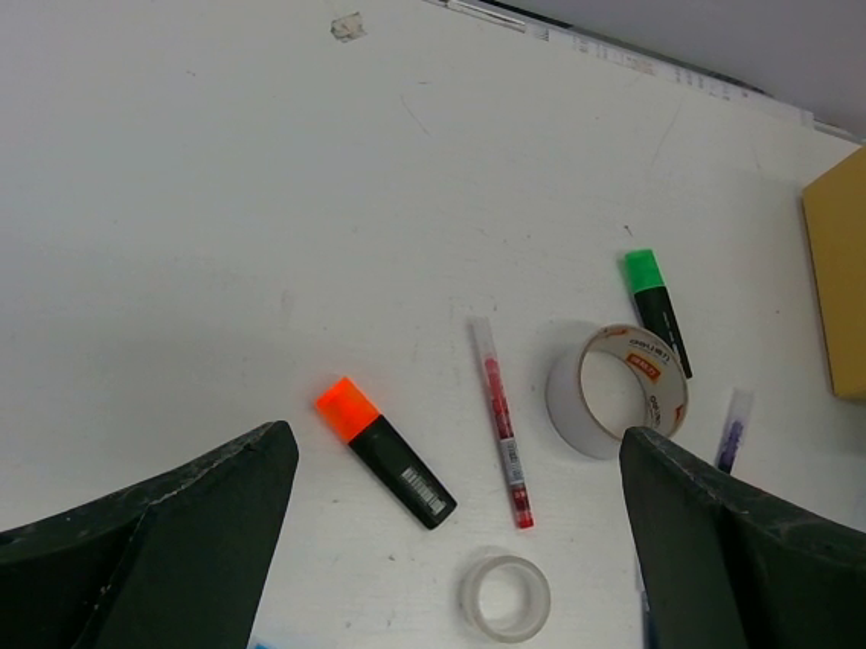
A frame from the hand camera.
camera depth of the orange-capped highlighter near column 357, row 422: 0.36 m
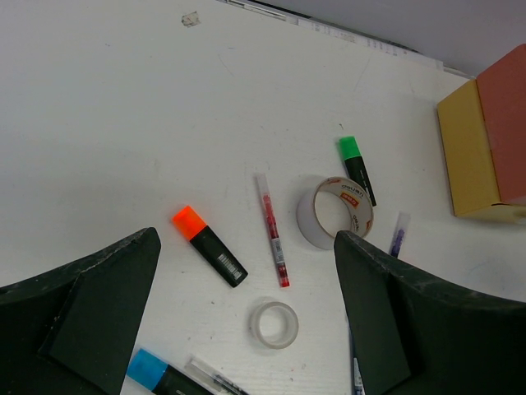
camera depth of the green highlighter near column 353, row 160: 0.45 m
